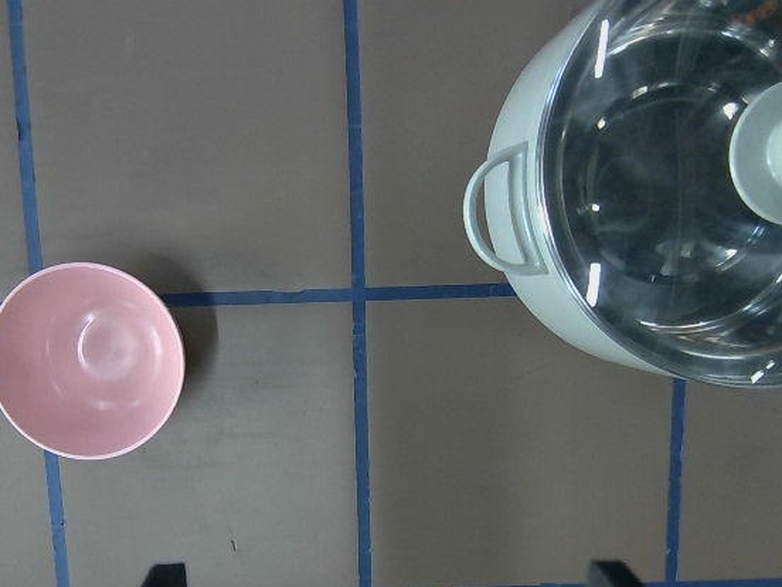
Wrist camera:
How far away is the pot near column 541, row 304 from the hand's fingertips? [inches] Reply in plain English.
It measures 11.7 inches.
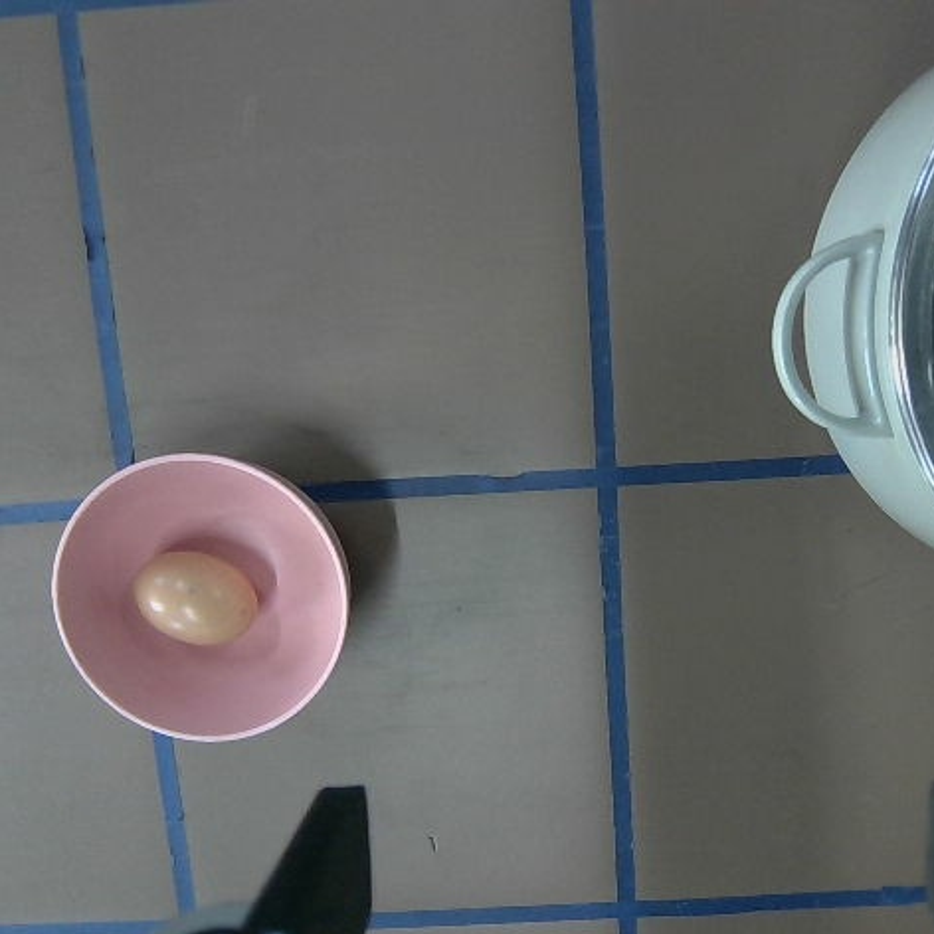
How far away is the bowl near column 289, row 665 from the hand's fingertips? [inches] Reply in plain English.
It measures 12.9 inches.
